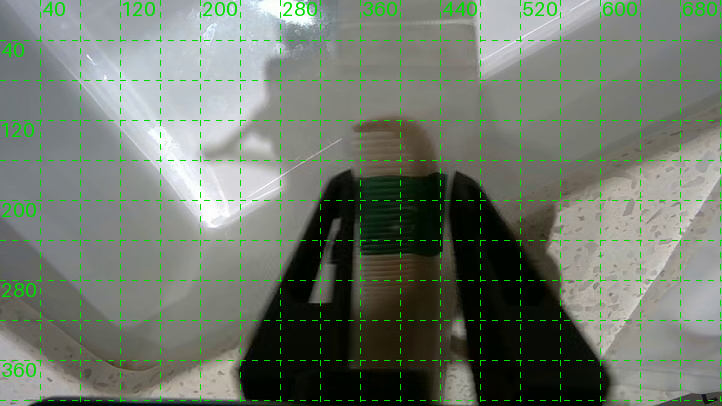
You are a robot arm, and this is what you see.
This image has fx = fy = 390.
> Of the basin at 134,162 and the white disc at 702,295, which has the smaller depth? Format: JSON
{"estimate": "white disc"}
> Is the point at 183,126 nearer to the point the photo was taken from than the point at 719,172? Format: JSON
{"estimate": false}
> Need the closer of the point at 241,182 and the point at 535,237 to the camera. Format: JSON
{"estimate": "point at 535,237"}
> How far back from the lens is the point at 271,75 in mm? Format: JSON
{"estimate_mm": 236}
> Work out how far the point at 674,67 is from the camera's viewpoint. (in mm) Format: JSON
{"estimate_mm": 145}
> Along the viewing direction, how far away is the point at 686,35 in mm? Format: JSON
{"estimate_mm": 157}
